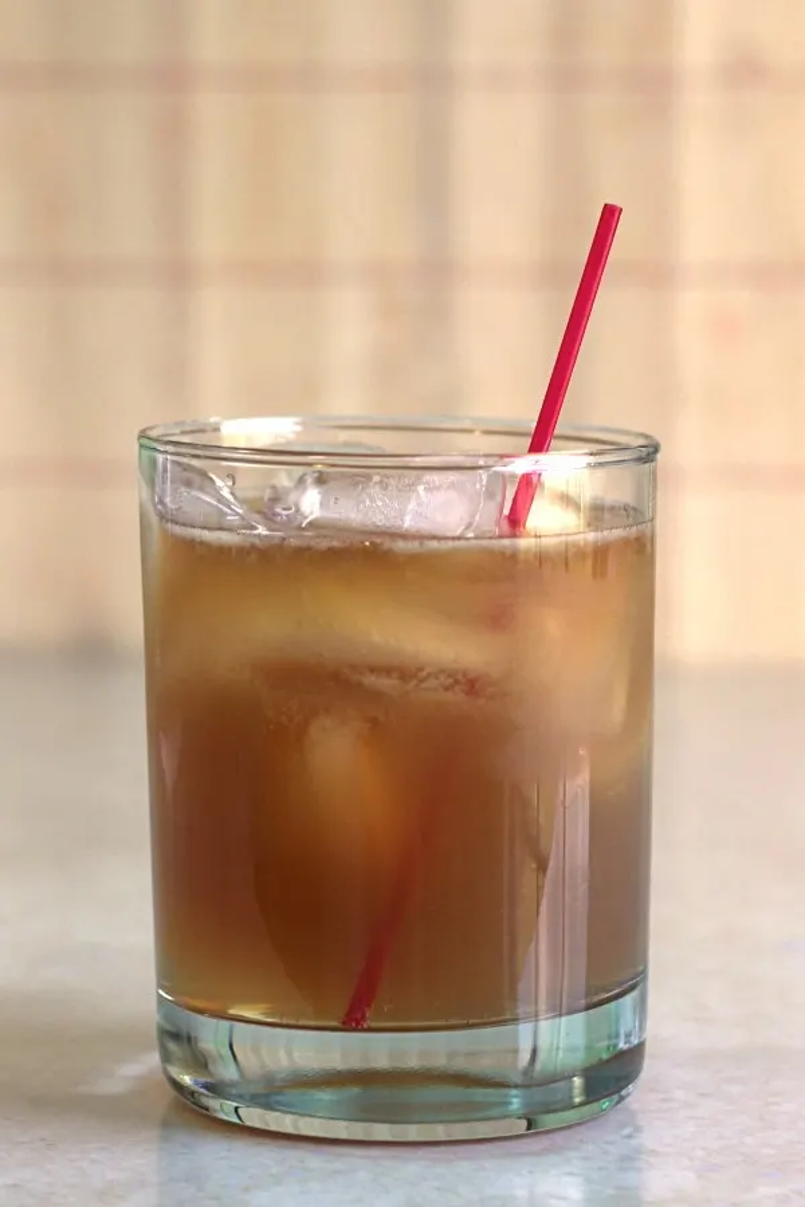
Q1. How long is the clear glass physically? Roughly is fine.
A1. At full length, the clear glass measures close to 11 centimeters.

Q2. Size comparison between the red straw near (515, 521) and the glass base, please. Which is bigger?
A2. Between the red straw near (515, 521) and the glass base, the one that would be longer end to end is the red straw.

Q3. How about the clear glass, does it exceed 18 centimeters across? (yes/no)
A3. no

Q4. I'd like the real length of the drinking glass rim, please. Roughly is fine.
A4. The true length of the drinking glass rim, not its pixel size, is 9 centimeters.

